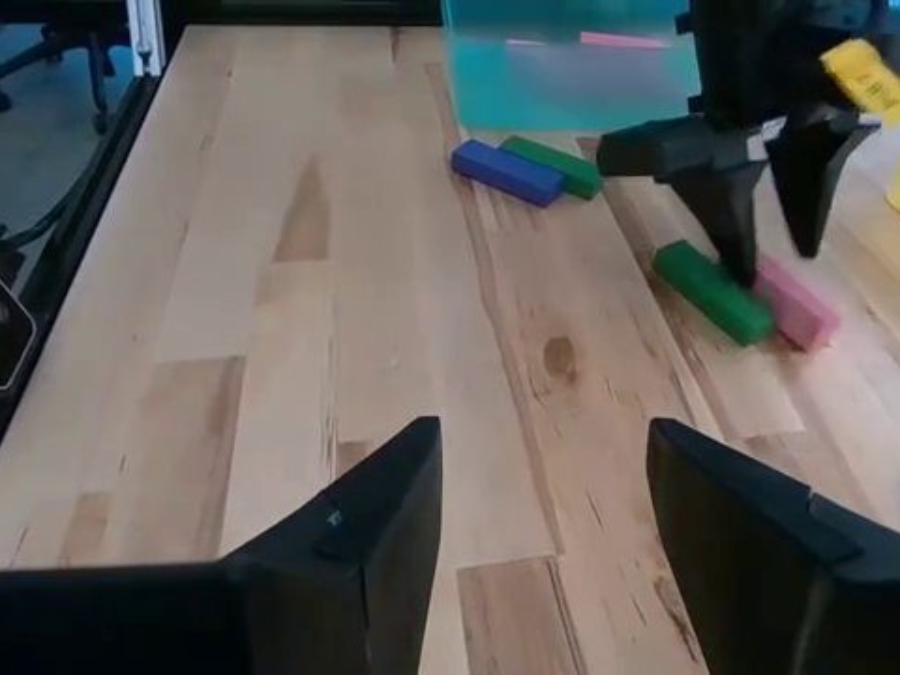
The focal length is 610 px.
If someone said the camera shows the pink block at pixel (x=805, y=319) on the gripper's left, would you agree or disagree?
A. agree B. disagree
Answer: B
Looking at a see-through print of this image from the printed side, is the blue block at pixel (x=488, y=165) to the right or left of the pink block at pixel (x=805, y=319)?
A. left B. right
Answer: A
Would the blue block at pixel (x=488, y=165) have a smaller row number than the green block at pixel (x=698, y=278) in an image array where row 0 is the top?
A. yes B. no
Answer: A
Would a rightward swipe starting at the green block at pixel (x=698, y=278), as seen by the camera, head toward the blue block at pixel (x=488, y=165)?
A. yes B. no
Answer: B
